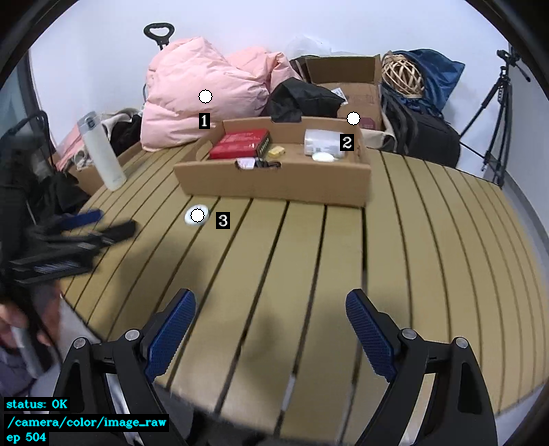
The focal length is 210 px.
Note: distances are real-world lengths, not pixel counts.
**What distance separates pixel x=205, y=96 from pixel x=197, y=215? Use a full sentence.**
The real-world distance between pixel x=205, y=96 and pixel x=197, y=215 is approximately 32.6 centimetres.

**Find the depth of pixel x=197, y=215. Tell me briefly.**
Pixel x=197, y=215 appears at a camera distance of 30.3 centimetres.

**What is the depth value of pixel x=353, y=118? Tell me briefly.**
The image puts pixel x=353, y=118 at a depth of 50.7 centimetres.

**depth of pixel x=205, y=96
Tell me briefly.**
The z-distance from the camera to pixel x=205, y=96 is 41.4 centimetres.

